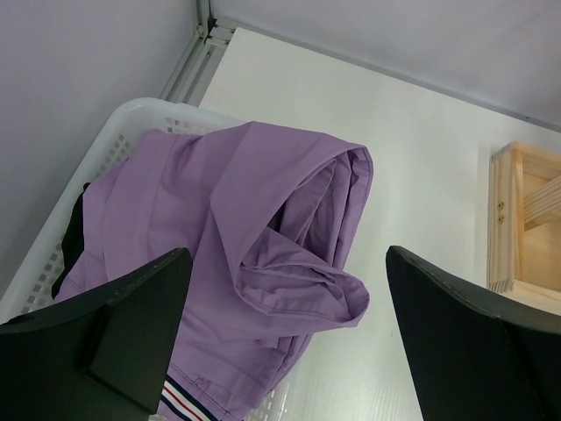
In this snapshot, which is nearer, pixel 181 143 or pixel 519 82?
pixel 181 143

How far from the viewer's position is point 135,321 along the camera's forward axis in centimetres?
9.8

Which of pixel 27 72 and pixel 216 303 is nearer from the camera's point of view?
pixel 216 303

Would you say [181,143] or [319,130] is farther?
[319,130]

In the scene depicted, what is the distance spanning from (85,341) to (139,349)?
2.9 centimetres

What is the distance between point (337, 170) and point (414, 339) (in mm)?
192

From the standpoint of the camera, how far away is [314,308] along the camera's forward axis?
259 millimetres

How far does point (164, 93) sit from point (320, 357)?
1.521ft

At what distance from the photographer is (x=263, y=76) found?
56.5 centimetres

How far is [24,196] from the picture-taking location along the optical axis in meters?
0.340

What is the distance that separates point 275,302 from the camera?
0.255 metres

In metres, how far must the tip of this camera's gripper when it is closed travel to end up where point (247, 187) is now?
0.130

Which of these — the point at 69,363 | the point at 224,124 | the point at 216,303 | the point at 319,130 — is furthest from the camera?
the point at 319,130

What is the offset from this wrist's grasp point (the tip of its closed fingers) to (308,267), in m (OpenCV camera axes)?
(0.018, 0.027, 0.126)

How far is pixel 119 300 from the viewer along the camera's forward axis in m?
0.089

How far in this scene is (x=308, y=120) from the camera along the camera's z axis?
0.544 m

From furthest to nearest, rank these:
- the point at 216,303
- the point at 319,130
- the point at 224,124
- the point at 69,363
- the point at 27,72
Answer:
the point at 319,130 > the point at 224,124 > the point at 27,72 > the point at 216,303 > the point at 69,363

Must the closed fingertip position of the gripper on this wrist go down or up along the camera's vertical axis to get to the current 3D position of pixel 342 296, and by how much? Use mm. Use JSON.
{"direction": "down", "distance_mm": 48}

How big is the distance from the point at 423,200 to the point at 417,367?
17.42 inches

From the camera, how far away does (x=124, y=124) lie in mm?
390

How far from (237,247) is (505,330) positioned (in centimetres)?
19.4

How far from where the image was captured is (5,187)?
12.31 inches

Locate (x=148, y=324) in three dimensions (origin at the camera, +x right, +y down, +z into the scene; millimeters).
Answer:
(-43, 35, 106)

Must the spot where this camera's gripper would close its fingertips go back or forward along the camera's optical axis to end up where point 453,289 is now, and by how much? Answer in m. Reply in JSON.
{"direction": "back", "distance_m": 0.057}

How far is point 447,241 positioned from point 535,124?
0.327 meters

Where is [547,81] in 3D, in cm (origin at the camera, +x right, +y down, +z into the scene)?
(43.5, -21.5, 56.1)

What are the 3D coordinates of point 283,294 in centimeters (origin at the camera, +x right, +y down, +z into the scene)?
(-0.1, 6.3, 25.9)
